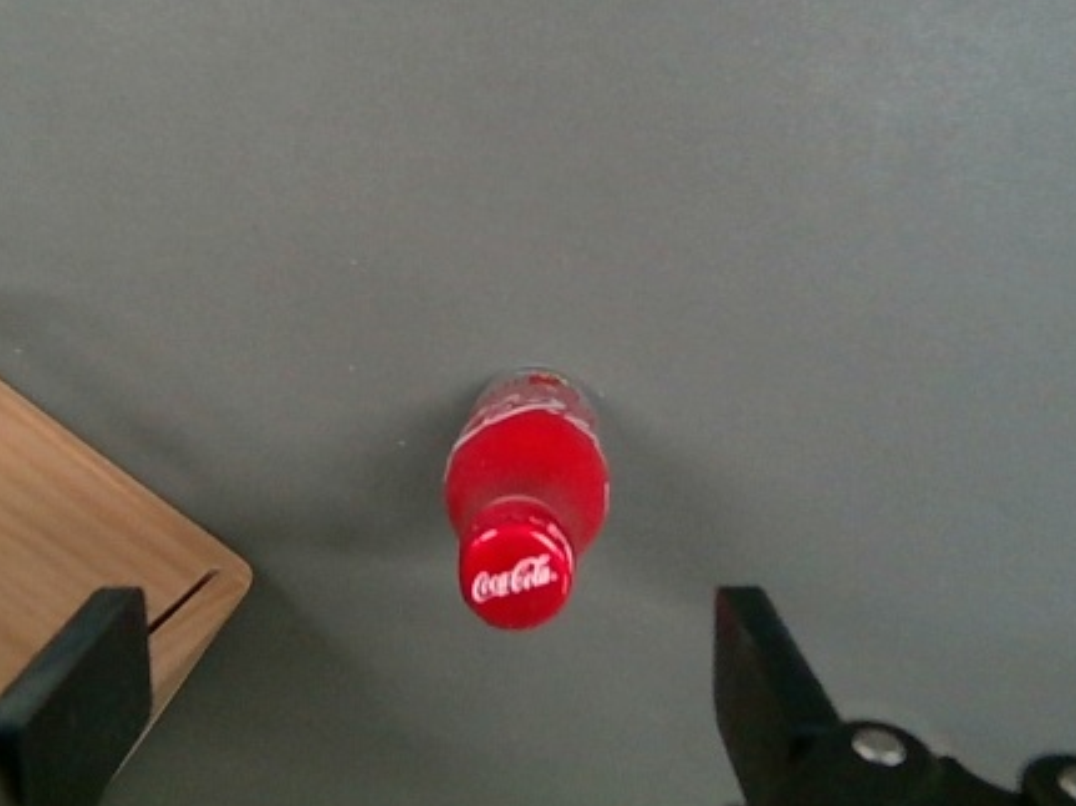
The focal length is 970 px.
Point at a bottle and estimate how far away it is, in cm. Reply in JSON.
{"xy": [528, 472], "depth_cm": 26.8}
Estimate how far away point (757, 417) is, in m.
0.407
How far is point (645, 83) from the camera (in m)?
0.403
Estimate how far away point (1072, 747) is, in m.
0.406
